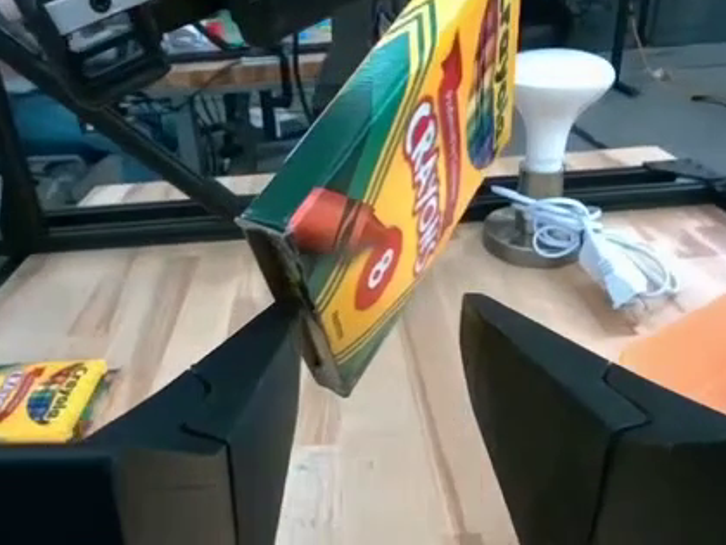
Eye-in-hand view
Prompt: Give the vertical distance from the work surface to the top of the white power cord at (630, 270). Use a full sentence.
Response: Measured up from the work surface, the highest point of the white power cord at (630, 270) is at 2.0 inches.

